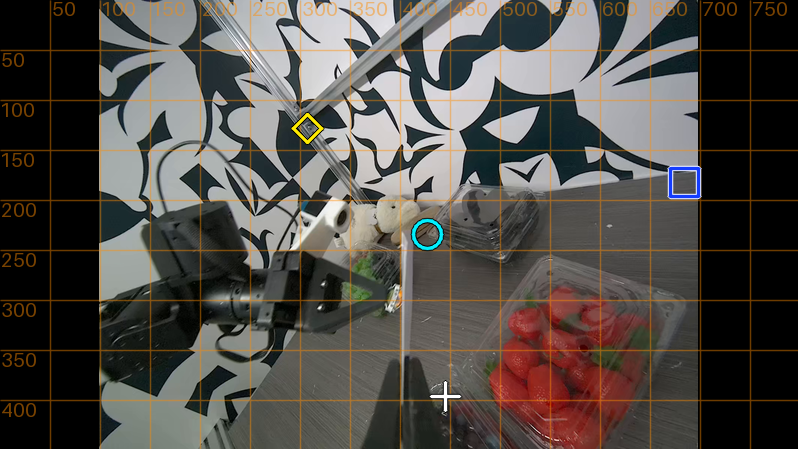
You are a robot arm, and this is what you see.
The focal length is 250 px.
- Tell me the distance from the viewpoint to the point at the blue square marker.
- It's roughly 38.8 centimetres from the lens.
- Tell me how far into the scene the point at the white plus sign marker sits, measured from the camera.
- 31.7 centimetres or so.
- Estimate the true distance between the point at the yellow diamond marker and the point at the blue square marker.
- Just about 91.0 centimetres.
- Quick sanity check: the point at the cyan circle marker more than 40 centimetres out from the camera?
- Yep
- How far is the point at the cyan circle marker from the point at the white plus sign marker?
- Estimated: 41.8 centimetres.
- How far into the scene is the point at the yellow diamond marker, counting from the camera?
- Its depth is about 83.7 centimetres.
